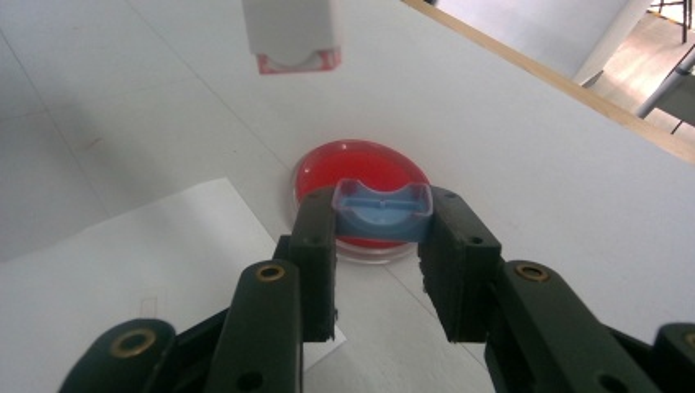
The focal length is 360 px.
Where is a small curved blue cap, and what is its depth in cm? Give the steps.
Location: (377, 216)
Endpoints: (333, 207), (431, 213)
Size in the image = √((431 − 333)² + (213 − 207)²) = 98 px
Real size ≈ 2.2 cm
Distance = focal length × real size ÷ size in the image = 360 × 2.2 ÷ 98 = 8.1 cm
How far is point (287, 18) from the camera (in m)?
0.090
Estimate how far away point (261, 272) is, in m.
0.067
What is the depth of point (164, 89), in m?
0.238
